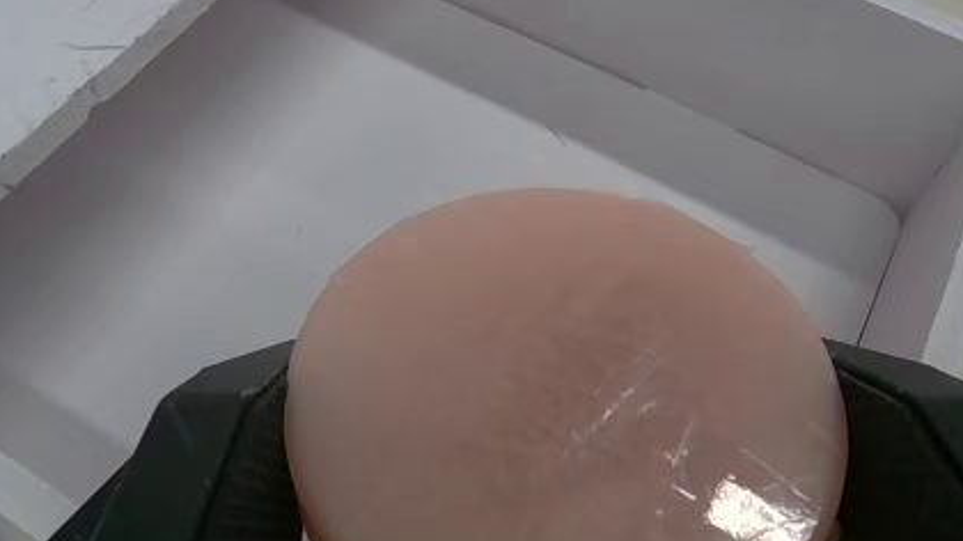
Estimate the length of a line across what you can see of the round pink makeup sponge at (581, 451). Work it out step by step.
Actual span ~ 5.2 cm
Opposite edges: (290, 451), (844, 451)
Apparent span = 844 - 290 = 554 px
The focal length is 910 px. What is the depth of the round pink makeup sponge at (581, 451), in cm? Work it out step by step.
Depth = focal length * actual span / apparent span = 910 * 5.2 / 554 = 8.5 cm
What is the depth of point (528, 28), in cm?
18.9
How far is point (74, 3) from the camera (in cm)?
13.0
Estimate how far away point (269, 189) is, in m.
0.17
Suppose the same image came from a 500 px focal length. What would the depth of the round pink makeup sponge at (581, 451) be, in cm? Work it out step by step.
Depth = focal length * actual span / apparent span = 500 * 5.2 / 554 = 4.7 cm
